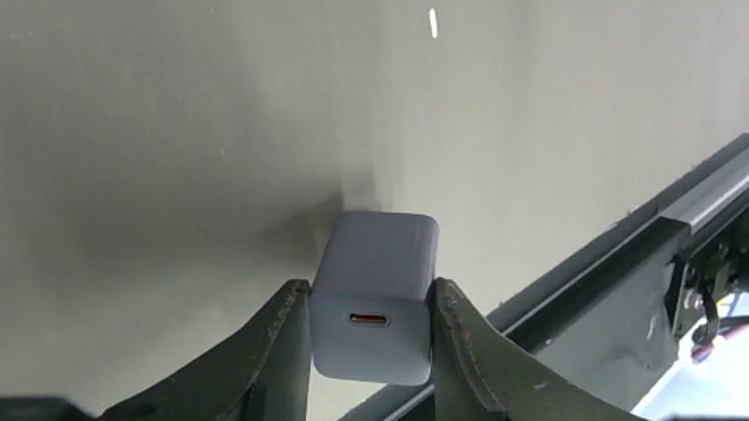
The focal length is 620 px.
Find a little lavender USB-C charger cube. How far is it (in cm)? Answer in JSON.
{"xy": [374, 294], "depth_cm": 13.6}
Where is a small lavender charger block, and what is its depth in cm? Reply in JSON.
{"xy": [377, 257], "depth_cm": 14.6}
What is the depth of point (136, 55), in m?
0.12
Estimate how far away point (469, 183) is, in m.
0.21
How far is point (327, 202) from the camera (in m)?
0.17
